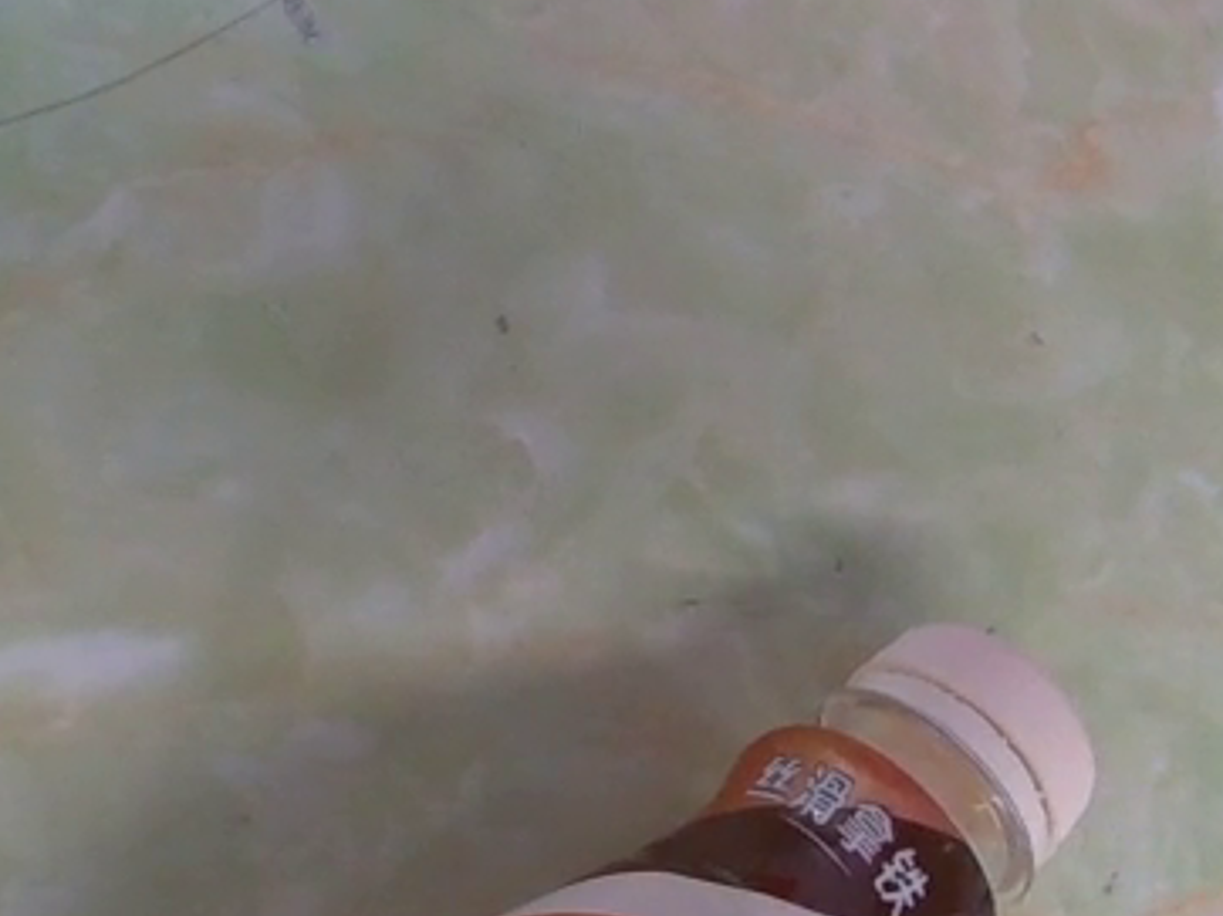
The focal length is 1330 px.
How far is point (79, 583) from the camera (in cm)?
15.6
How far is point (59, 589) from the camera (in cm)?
15.5
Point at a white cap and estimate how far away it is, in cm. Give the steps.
Location: (981, 691)
Edges: (902, 636), (1083, 814)
Span in the image = √((1083 − 902)² + (814 − 636)²) = 254 px
Actual span ≈ 3.1 cm
Depth = focal length × actual span ÷ span in the image = 1330 × 3.1 ÷ 254 = 16.2 cm
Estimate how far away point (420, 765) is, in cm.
16.7
